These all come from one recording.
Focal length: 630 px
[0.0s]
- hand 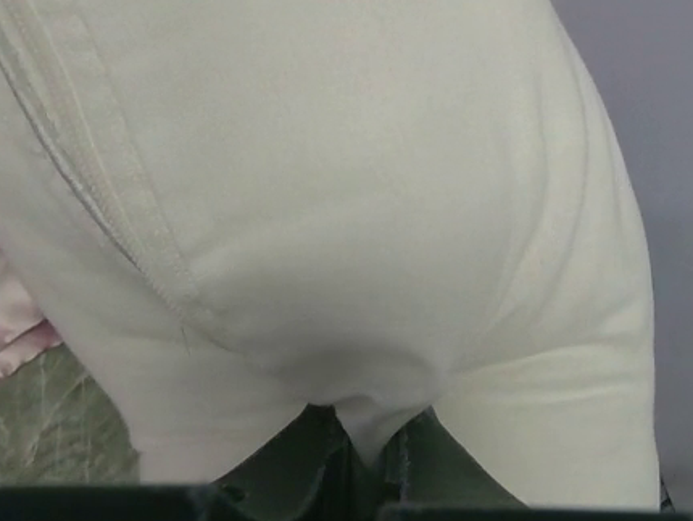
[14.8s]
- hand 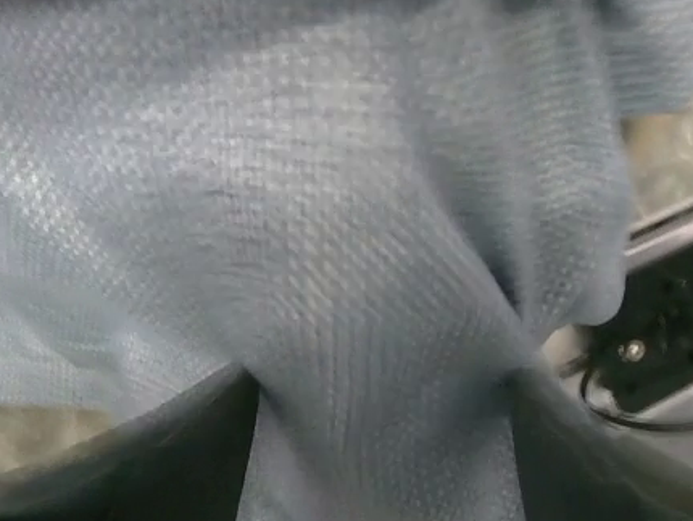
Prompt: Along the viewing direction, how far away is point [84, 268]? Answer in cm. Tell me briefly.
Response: Looks like 15.7 centimeters.

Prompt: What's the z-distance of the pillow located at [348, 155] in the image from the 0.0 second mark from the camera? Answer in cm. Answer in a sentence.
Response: I'd estimate 10.4 centimeters.

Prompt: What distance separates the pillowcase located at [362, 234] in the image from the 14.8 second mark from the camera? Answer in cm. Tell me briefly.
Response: Somewhere near 12.7 centimeters.

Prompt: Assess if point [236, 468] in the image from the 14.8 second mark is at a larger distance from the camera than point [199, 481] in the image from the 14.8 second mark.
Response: yep

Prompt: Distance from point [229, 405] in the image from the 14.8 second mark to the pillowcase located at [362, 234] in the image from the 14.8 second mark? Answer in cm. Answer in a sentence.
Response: I'd say 4.4 centimeters.

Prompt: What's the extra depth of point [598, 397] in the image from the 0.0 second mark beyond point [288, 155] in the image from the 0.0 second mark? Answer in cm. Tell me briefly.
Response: Roughly 4.7 centimeters farther from the camera.

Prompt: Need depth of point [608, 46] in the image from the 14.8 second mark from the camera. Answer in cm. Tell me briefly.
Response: About 13.3 centimeters from the camera.

